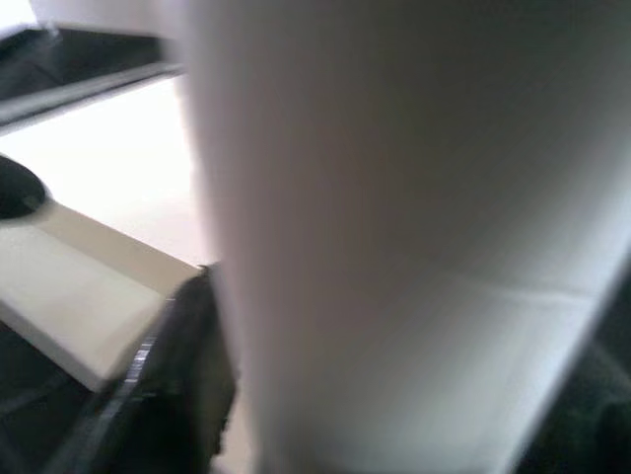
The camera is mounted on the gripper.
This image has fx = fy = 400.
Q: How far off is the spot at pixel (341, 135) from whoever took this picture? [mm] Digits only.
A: 53
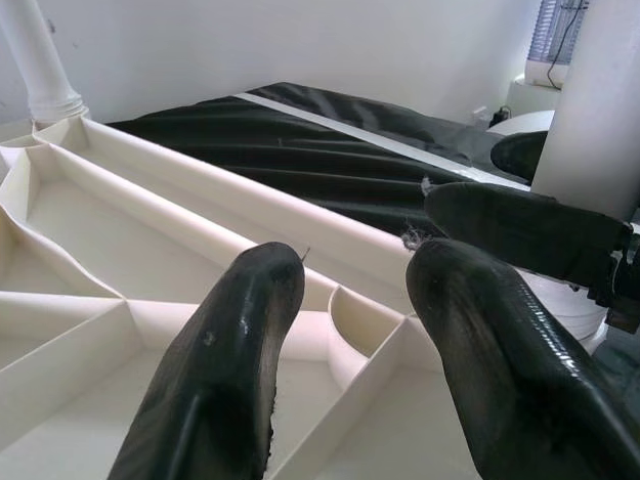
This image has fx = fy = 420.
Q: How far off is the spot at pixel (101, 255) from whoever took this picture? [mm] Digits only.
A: 270
